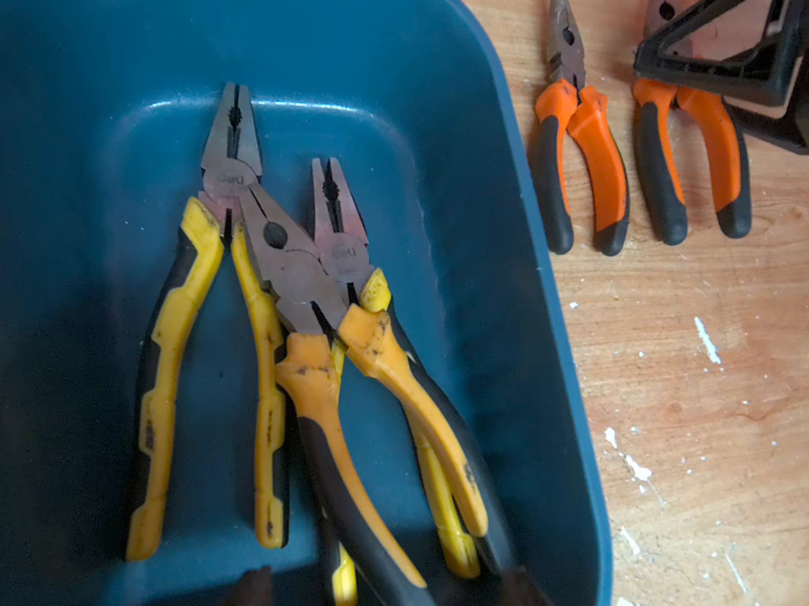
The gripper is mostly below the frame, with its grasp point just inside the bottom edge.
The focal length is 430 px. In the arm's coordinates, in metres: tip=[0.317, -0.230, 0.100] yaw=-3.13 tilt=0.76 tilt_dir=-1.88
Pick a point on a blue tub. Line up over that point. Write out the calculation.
Blue tub: pixel (99, 59)
Where the gripper would land: (326, 540)
Gap right in the image ≈ -0.088 m
Gap up in the image ≈ 0.157 m
Image right, in the arm's axes = (cos(yaw), sin(yaw)) = (cos(-3.13), sin(-3.13)) = (-1.000, -0.012)
Image up, in the arm's axes = (-sin(yaw), cos(yaw)) = (0.012, -1.000)
Move = gap right × image right + gap up × image up = -0.088 × (-1.000, -0.012) + 0.157 × (0.012, -1.000) = (0.090, -0.156) m
New position = tip + move = (0.317, -0.230) + (0.090, -0.156) = (0.407, -0.386) m
Distance to move = √(0.090² + (-0.156)²) = 0.180 m
Lined up before moving (within 0.02 m)? 0.180 ≥ 0.02, so no
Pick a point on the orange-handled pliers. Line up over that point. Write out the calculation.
Orange-handled pliers: pixel (572, 107)
Where the gripper would land: (326, 540)
Gap right in the image ≈ 0.128 m
Gap up in the image ≈ 0.199 m
Image right, in the arm's axes = (cos(yaw), sin(yaw)) = (cos(-3.13), sin(-3.13)) = (-1.000, -0.012)
Image up, in the arm's axes = (-sin(yaw), cos(yaw)) = (0.012, -1.000)
Move = gap right × image right + gap up × image up = 0.128 × (-1.000, -0.012) + 0.199 × (0.012, -1.000) = (-0.126, -0.201) m
New position = tip + move = (0.317, -0.230) + (-0.126, -0.201) = (0.191, -0.431) m
Distance to move = √((-0.126)² + (-0.201)²) = 0.237 m
Lined up before moving (within 0.02 m)? 0.237 ≥ 0.02, so no
